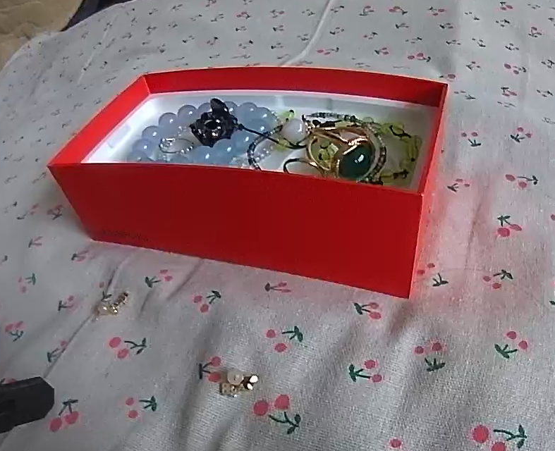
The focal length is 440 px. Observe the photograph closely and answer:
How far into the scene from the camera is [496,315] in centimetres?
15.3

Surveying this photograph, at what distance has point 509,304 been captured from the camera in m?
0.156

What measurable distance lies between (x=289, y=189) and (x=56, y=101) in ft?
1.323

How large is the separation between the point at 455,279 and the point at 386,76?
0.103 m

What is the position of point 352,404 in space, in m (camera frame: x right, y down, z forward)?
(0.026, 0.061, 0.138)

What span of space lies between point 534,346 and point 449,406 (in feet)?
0.140

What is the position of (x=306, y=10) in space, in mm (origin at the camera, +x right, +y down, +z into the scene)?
(26, -223, 406)

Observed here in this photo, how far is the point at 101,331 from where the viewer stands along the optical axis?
0.604 feet

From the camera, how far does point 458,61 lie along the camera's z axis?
0.306 metres

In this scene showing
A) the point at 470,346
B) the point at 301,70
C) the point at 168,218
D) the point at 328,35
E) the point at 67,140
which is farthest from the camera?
the point at 328,35

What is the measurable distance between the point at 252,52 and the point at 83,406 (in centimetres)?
33.6

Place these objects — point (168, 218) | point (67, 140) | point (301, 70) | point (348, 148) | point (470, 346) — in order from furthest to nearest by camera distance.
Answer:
point (67, 140), point (301, 70), point (168, 218), point (348, 148), point (470, 346)

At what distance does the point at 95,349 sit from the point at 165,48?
362 millimetres

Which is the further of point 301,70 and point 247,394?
point 301,70

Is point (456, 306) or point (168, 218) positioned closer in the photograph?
point (456, 306)

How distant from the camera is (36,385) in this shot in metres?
0.147

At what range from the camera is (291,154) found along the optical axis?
7.83 inches

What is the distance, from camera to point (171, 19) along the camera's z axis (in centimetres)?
46.6

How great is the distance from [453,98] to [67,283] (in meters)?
0.253

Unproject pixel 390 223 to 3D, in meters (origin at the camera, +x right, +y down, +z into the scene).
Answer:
(0.039, -0.002, 0.148)

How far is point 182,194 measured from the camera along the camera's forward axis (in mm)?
179

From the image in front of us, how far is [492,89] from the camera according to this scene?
0.284 m
